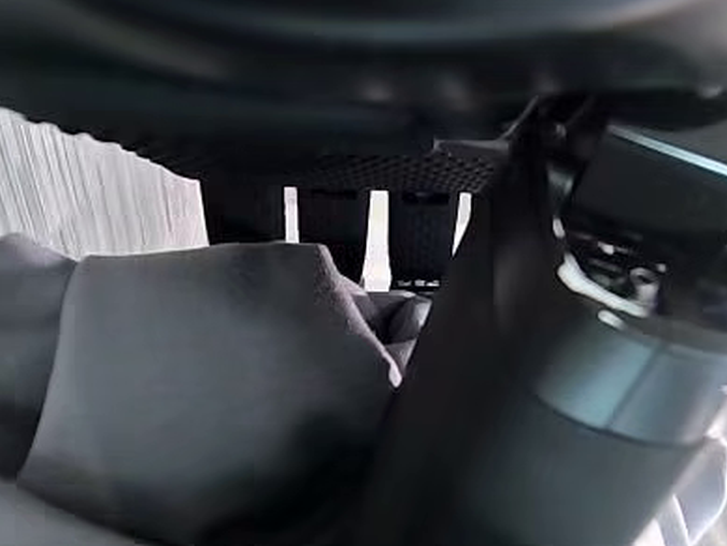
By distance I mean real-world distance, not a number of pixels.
**How far is the spot at (225, 86) from the spot at (509, 124)?**
32 mm

**How far is the spot at (466, 386) from where the picture was taken?**
65 mm

**What is the distance between the spot at (408, 410) and the spot at (337, 107), measured point to point?**
38 mm

**How far is the spot at (535, 457) to the spot at (466, 386)?**
11 mm

